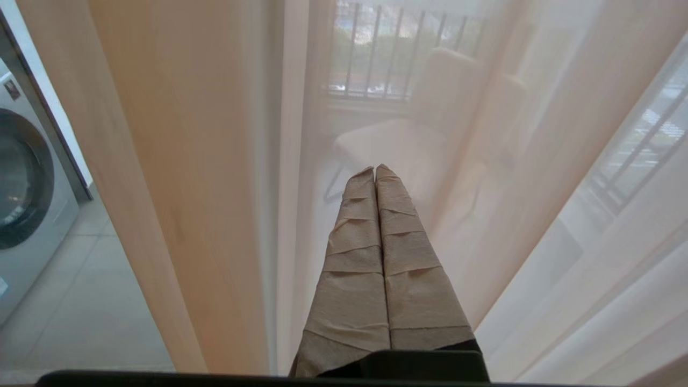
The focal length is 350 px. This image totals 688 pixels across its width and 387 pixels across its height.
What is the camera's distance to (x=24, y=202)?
3.908 feet

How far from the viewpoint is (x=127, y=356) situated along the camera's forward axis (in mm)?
1192

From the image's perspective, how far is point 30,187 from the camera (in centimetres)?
121.4

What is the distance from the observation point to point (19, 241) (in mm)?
1178

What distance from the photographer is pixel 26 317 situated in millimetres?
1228

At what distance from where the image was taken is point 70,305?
127.8 centimetres

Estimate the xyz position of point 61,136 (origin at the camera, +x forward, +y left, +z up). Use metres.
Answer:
(1.355, 1.124, 0.253)

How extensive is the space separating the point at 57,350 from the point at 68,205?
1.906ft

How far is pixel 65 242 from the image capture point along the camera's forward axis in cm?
144.2

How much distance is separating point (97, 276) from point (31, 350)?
0.29 m

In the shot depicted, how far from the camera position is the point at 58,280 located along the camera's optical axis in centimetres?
133.2

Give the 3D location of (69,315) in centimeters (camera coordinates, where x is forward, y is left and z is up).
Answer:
(125.5, 100.6, -41.6)

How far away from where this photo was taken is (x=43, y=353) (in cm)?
116.0

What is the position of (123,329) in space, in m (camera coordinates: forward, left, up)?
(1.247, 0.805, -0.466)
